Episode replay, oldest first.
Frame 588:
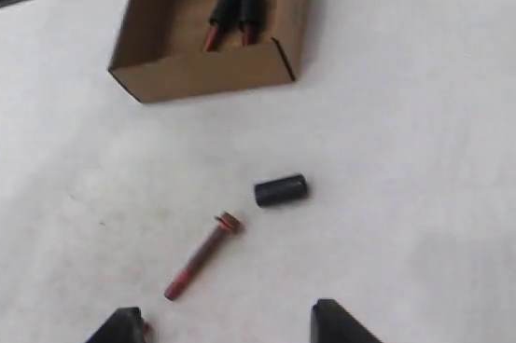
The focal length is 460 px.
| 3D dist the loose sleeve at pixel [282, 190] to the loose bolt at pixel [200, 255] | 8 cm |
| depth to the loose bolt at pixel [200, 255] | 34 cm |
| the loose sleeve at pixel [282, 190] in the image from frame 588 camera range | 34 cm |
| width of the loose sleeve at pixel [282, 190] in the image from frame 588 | 2 cm |
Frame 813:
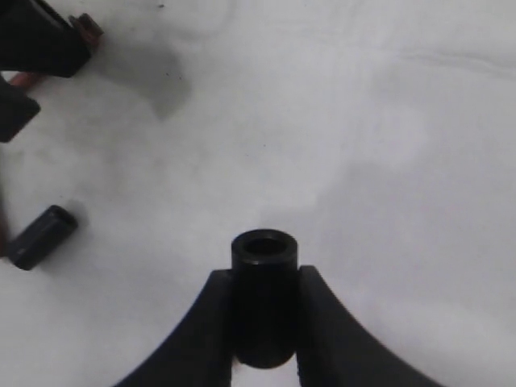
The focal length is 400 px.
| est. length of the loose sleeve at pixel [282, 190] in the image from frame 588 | 4 cm |
